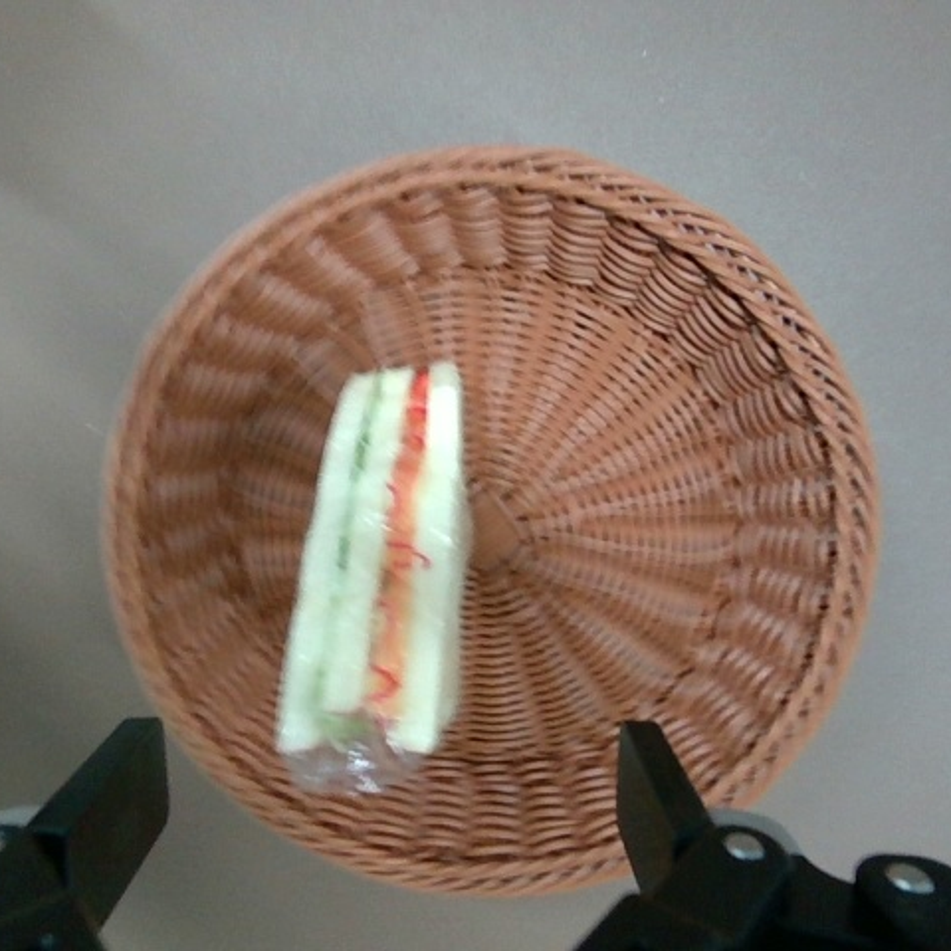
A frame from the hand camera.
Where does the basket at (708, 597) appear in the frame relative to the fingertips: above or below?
Above.

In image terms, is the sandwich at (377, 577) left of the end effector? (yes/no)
Yes.

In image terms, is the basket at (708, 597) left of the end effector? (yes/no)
No.

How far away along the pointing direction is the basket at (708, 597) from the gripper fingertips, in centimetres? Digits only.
16.6

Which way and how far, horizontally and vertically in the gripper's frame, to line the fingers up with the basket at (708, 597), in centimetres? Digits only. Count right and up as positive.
[12.3, -2.4]

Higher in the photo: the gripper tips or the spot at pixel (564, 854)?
The gripper tips.

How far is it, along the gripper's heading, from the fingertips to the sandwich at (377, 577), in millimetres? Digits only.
94

